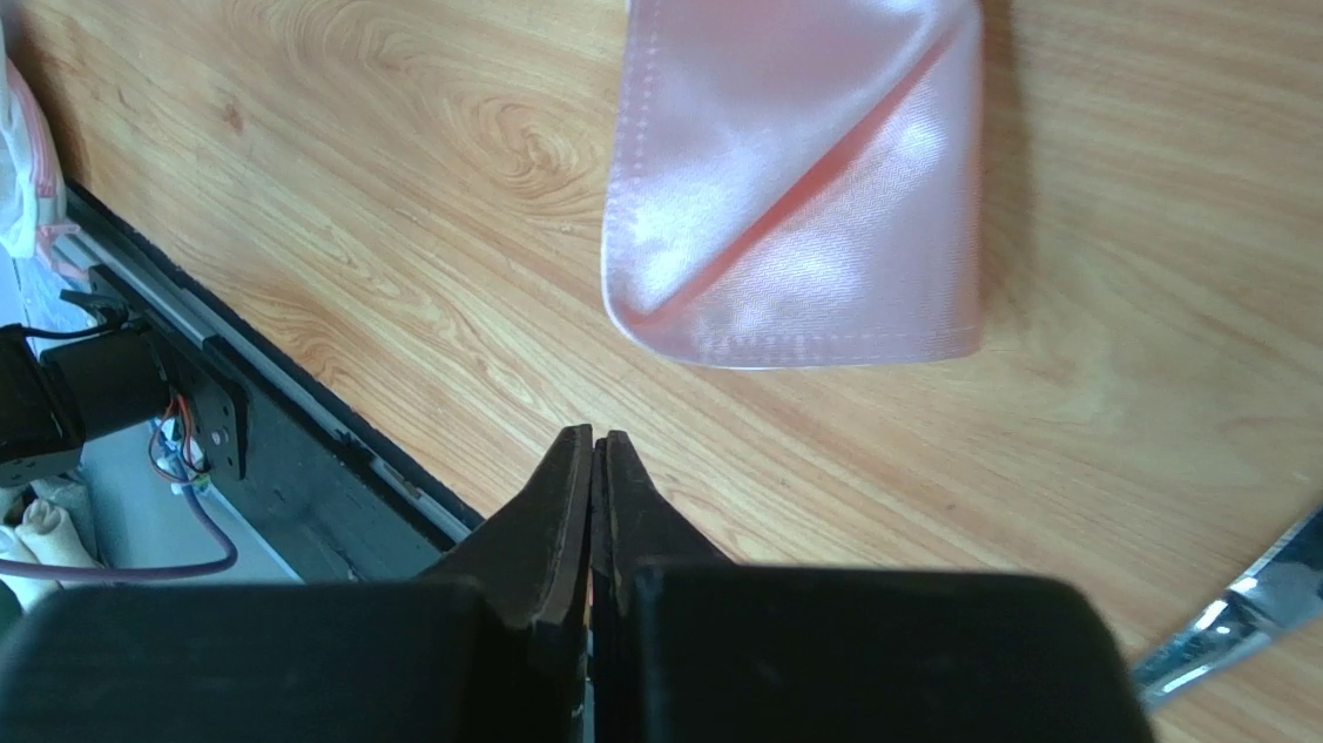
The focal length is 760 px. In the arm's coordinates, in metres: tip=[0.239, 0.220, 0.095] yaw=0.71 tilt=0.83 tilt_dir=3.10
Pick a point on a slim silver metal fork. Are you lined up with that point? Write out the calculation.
Slim silver metal fork: at (1291, 587)
Spot straight below the gripper: (762, 340)
Offset right in the picture ≈ 0.114 m
Offset up in the picture ≈ -0.031 m
Picture right, in the arm's axes = (cos(yaw), sin(yaw)) = (cos(0.71), sin(0.71)) = (0.758, 0.652)
Picture up, in the arm's axes = (-sin(yaw), cos(yaw)) = (-0.652, 0.758)
Move = offset right · picture right + offset up · picture up = 0.114 · (0.758, 0.652) + (-0.031) · (-0.652, 0.758) = (0.107, 0.051) m
Goal = tip + move = (0.239, 0.220) + (0.107, 0.051) = (0.346, 0.271) m
Distance to move = √(0.107² + 0.051²) = 0.119 m
Lined up (within 0.02 m)? 0.119 ≥ 0.02, so no
